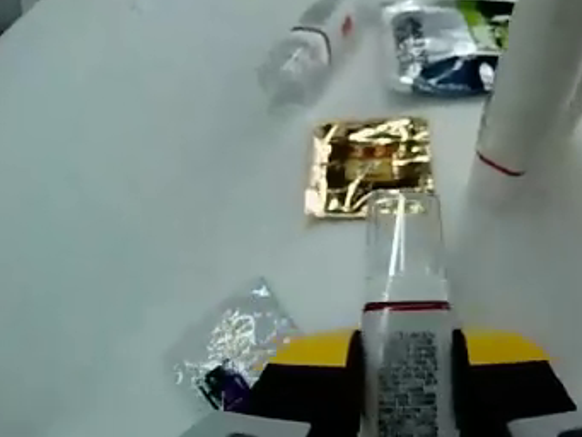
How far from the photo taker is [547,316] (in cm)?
12.7

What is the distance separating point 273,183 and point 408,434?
0.457ft

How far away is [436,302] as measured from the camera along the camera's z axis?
10.1cm

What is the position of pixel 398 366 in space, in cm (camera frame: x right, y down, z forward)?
(2.8, 4.3, 9.5)

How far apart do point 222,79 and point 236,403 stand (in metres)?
0.21

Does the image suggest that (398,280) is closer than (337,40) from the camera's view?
Yes

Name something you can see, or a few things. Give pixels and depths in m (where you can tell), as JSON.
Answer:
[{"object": "small clear bottle", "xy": [410, 403]}, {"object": "foil sachet", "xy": [231, 342], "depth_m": 0.159}, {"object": "white table", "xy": [69, 181]}, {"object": "gold sachet", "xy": [369, 166], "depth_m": 0.183}]

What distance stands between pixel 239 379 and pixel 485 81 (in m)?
0.22

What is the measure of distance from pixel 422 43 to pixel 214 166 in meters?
0.16

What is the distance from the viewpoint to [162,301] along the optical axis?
17.7 cm

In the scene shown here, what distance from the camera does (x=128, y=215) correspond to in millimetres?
208

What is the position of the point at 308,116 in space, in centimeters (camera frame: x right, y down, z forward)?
(0.9, -6.0, 21.0)

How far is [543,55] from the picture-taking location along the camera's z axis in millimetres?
76

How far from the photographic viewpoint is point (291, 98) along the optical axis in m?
0.22

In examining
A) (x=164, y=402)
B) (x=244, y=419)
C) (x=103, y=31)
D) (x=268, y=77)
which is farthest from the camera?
(x=103, y=31)

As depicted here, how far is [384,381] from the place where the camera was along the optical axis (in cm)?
9.5

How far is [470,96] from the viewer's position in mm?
190

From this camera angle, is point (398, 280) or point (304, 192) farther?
point (304, 192)
